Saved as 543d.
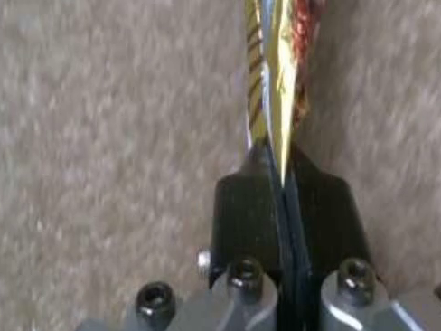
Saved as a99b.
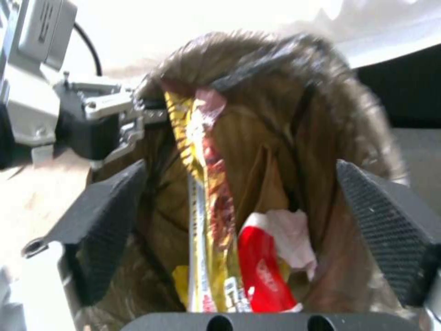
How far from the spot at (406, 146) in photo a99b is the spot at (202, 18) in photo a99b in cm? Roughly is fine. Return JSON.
{"answer_cm": 42}

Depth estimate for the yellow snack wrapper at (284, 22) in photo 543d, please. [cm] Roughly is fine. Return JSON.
{"answer_cm": 11}

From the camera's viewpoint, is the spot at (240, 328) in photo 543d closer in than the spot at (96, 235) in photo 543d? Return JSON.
{"answer": true}

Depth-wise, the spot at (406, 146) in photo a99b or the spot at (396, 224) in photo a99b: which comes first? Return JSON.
{"answer": "spot at (396, 224) in photo a99b"}

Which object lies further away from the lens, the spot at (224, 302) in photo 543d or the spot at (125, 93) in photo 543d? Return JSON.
{"answer": "spot at (125, 93) in photo 543d"}

